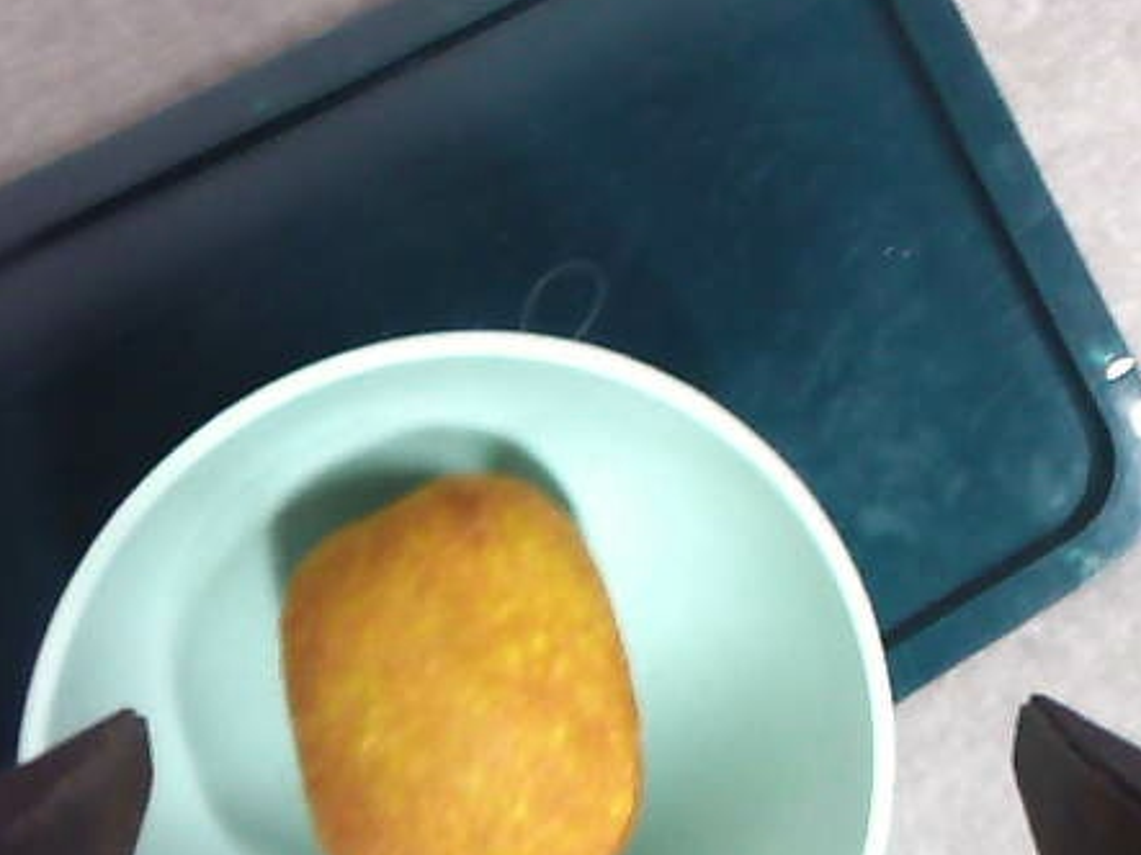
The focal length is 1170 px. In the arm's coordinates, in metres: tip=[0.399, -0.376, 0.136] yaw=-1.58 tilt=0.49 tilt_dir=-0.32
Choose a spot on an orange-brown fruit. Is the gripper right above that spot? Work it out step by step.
Orange-brown fruit: pixel (457, 678)
Going straight down, the gripper lands at: (536, 687)
Gap right in the image ~ -0.012 m
Gap up in the image ~ 0.002 m
Image right, in the arm's axes = (cos(yaw), sin(yaw)) = (cos(-1.58), sin(-1.58)) = (-0.009, -1.000)
Image up, in the arm's axes = (-sin(yaw), cos(yaw)) = (1.000, -0.009)
Move = gap right * image right + gap up * image up = -0.012 * (-0.009, -1.000) + 0.002 * (1.000, -0.009) = (0.002, 0.012) m
Target = tip + move = (0.399, -0.376) + (0.002, 0.012) = (0.401, -0.364) m
Length of the move = sqrt(0.002**2 + 0.012**2) = 0.012 m
Lined up (within 0.02 m)? 0.012 < 0.02, so yes
